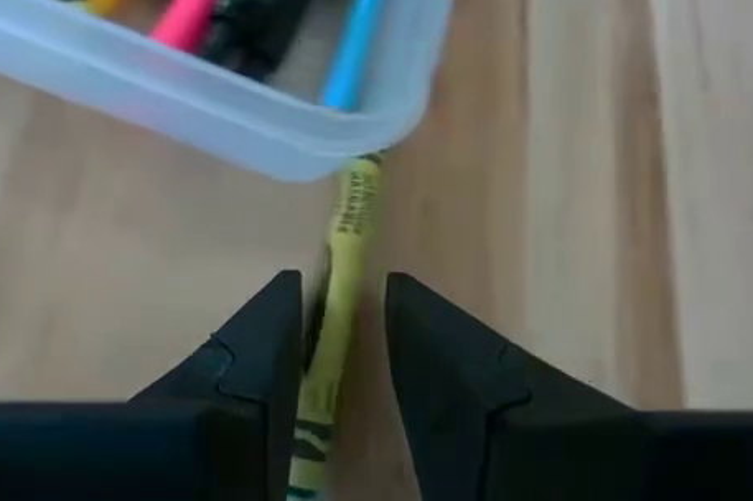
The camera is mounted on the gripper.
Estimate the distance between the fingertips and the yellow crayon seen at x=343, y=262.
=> approximately 0.8 centimetres
